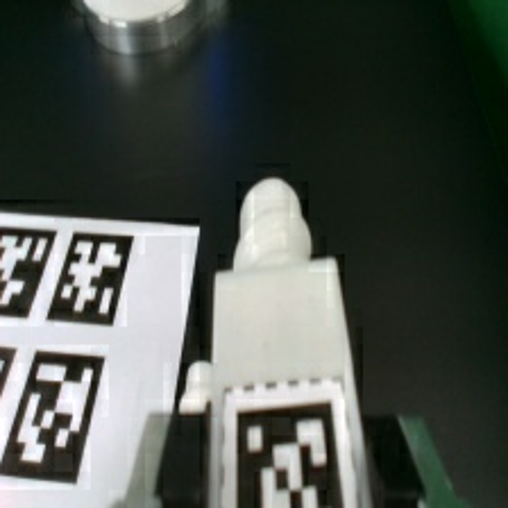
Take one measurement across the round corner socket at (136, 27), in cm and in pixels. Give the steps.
Actual size: about 11.3 cm
Edge pixels: (89, 27), (193, 27)
Size in pixels = 193 - 89 = 104 px
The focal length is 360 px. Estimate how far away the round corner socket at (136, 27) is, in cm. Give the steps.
Distance = focal length * actual size / size in pixels = 360 * 11.3 / 104 = 39.1 cm
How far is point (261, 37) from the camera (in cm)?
39.5
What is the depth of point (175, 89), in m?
0.358
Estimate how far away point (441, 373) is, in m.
0.230
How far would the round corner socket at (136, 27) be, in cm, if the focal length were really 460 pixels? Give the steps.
Distance = focal length * actual size / size in pixels = 460 * 11.3 / 104 = 50.0 cm
